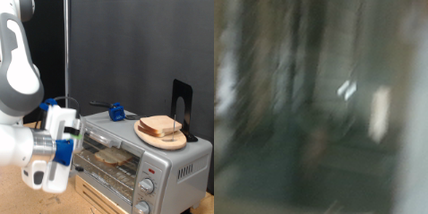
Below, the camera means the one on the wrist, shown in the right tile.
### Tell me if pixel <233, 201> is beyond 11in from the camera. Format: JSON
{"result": false}

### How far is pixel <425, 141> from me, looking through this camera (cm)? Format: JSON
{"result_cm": 15.7}

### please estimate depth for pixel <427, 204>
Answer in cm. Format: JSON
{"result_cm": 15.6}

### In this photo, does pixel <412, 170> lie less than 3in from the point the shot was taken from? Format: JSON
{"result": false}

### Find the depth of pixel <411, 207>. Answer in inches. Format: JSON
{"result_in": 6.2}

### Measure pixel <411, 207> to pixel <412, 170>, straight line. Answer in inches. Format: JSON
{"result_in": 0.5}

